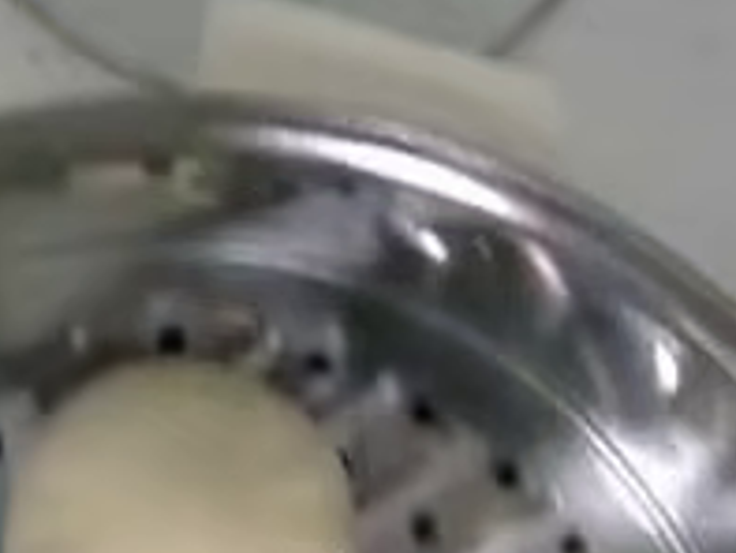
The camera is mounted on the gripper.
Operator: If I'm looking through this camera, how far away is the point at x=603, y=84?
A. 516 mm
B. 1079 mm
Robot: A.
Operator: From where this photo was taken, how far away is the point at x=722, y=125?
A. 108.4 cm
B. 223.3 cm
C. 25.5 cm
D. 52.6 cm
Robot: D.
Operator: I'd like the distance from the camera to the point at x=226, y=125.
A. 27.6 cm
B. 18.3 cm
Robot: A.
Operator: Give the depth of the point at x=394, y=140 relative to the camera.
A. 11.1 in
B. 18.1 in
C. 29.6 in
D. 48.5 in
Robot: A.
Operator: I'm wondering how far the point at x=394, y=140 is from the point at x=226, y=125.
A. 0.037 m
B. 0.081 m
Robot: A.
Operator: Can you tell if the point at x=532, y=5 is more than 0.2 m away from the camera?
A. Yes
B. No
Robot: A.
